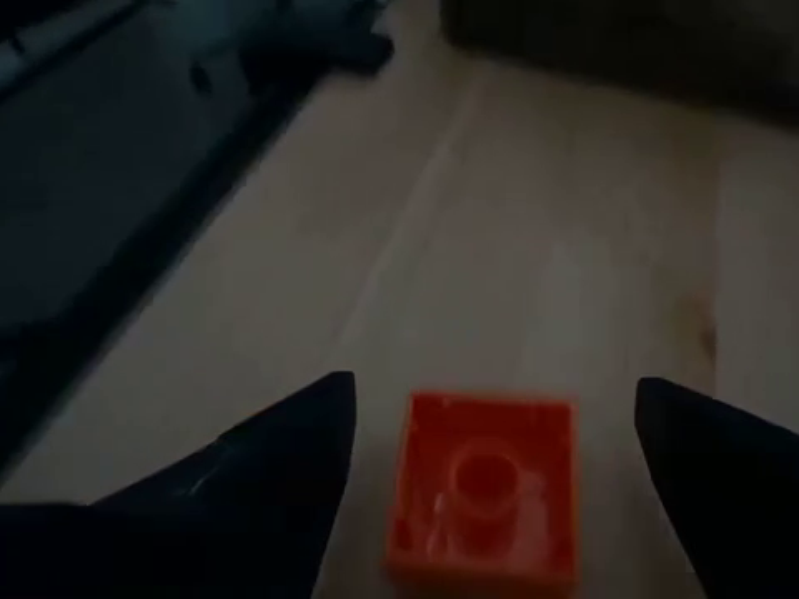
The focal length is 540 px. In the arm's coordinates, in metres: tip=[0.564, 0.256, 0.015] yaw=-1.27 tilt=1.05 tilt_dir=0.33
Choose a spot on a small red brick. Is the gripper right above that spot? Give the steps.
Small red brick: pixel (481, 488)
Spot straight below the gripper: (501, 430)
Offset right in the image ≈ -0.005 m
Offset up in the image ≈ -0.019 m
Image right, in the arm's axes = (cos(yaw), sin(yaw)) = (cos(-1.27), sin(-1.27)) = (0.296, -0.955)
Image up, in the arm's axes = (-sin(yaw), cos(yaw)) = (0.955, 0.296)
Move = offset right · image right + offset up · image up = -0.005 · (0.296, -0.955) + (-0.019) · (0.955, 0.296) = (-0.020, -0.001) m
Goal = tip + move = (0.564, 0.256) + (-0.020, -0.001) = (0.544, 0.255) m
Distance to move = √((-0.020)² + (-0.001)²) = 0.02002 m
Lined up (within 0.02 m)? 0.02002 ≥ 0.02, so no
